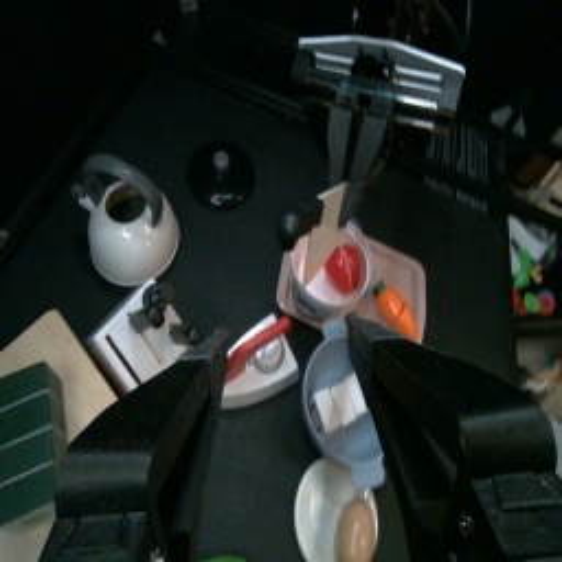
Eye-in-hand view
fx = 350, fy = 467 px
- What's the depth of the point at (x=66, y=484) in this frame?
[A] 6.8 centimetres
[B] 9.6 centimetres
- [A]
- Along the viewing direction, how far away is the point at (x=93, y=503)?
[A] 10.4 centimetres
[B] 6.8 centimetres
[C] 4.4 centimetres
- [B]
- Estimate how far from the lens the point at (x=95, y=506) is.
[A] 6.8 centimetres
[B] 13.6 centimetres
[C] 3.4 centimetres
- [A]
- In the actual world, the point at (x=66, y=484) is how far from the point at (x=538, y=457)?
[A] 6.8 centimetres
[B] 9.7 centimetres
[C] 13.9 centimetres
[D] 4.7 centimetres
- [B]
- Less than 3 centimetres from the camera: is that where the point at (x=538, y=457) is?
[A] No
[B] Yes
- [A]
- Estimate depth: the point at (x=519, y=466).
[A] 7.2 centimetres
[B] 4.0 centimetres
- [A]
